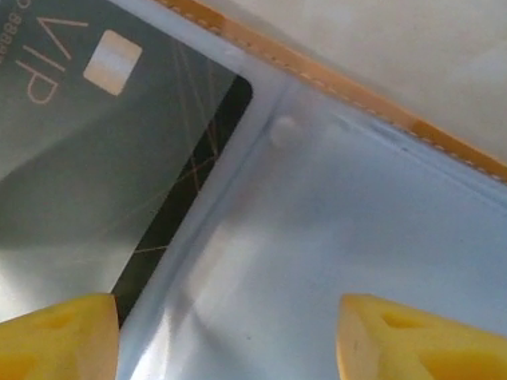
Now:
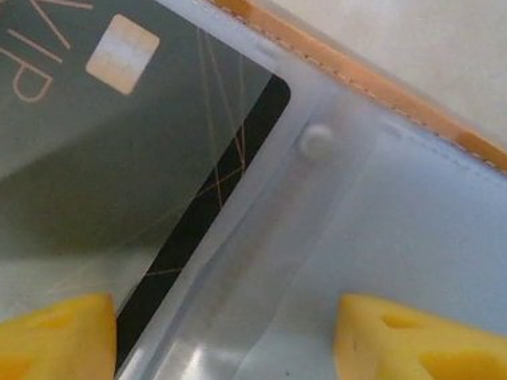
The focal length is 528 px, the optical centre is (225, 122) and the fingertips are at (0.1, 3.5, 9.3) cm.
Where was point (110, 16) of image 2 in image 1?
[101, 32]
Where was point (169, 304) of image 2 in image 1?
[156, 278]
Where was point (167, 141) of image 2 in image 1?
[150, 134]
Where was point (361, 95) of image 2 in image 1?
[321, 90]
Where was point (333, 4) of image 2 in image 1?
[297, 13]
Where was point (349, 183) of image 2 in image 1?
[312, 167]
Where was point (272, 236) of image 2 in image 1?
[243, 214]
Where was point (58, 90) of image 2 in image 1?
[62, 93]
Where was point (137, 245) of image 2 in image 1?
[127, 225]
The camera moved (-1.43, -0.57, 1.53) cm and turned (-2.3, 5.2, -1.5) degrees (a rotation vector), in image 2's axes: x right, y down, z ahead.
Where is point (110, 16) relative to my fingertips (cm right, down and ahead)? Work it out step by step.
Match in image 1: (101, 32)
Lens distortion: small
With the camera's turn undone = (101, 32) rotated by (2.3, -5.2, 1.5) degrees = (51, 3)
Disparity in x = 51 - 110 = -59 px
Pixels from centre = 51 - 225 = -174 px
Depth = (focal length * move right - pixels from centre * move ahead) / disparity = (528 * (-1.43) - (-174) * 1.53) / (-59) = (-755.04 - (-266.22)) / (-59) = -488.82 / (-59) = 8.3 cm
Right of the camera = (x - centre x) * depth / focal length = (110 - 225) * 8.3 / 528 = -1.8 cm
Down from the camera = (y - centre y) * depth / focal length = (16 - 122) * 8.3 / 528 = -1.7 cm
Offset = (right, down, depth) - fingertips = (-1.8, -1.7, 8.3) - (0.1, 3.5, 9.3) = (-1.9, -5.2, -1.0) cm
Would the fingertips close on that exact spot? no
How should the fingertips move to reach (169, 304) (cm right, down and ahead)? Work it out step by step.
Match in image 1: (156, 278)
Lens distortion: small
With the camera's turn undone = (156, 278) rotated by (2.3, -5.2, 1.5) degrees = (104, 255)
Disparity in x = 104 - 169 = -65 px
Pixels from centre = 104 - 225 = -121 px
Depth = (focal length * move right - pixels from centre * move ahead) / disparity = (528 * (-1.43) - (-121) * 1.53) / (-65) = (-755.04 - (-185.13)) / (-65) = -569.91 / (-65) = 8.8 cm
Right of the camera = (x - centre x) * depth / focal length = (169 - 225) * 8.8 / 528 = -0.9 cm
Down from the camera = (y - centre y) * depth / focal length = (304 - 122) * 8.8 / 528 = 3.0 cm
Offset = (right, down, depth) - fingertips = (-0.9, 3.0, 8.8) - (0.1, 3.5, 9.3) = (-1.0, -0.5, -0.5) cm
Would the fingertips close on that exact spot? yes
